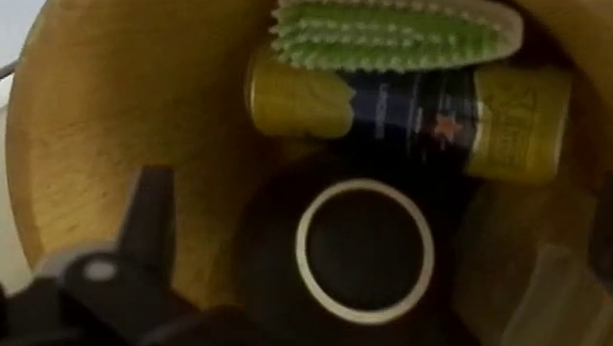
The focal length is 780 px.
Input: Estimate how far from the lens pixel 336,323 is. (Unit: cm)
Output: 33.1
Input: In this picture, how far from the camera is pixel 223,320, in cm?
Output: 9.7
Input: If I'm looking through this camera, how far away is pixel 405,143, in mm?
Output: 360
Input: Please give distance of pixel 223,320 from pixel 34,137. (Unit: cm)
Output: 25.6
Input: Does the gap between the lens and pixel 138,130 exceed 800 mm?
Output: Nope
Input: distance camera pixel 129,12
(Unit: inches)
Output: 12.1
